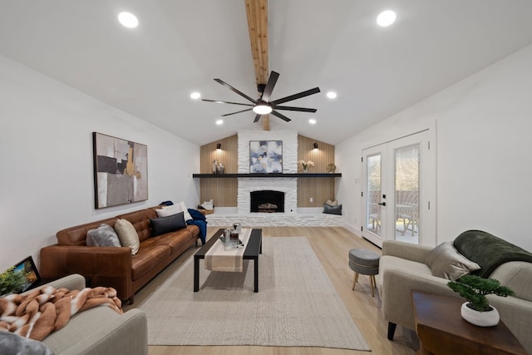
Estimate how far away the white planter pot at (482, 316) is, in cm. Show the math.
Edge pixels: (460, 312), (500, 318)
Actual size ~ 22.6 cm
Apparent size = sqrt((500 - 460)**2 + (318 - 312)**2) = 40 px
Focal length ~ 200 px
Depth = focal length * actual size / apparent size = 200 * 22.6 / 40 = 113.0 cm
